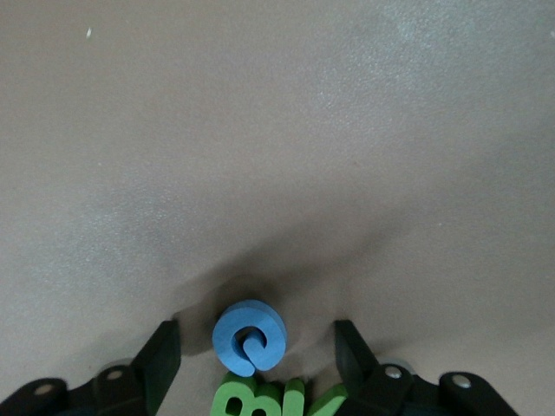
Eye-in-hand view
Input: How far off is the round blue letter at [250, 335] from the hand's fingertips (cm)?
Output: 1.6 cm.
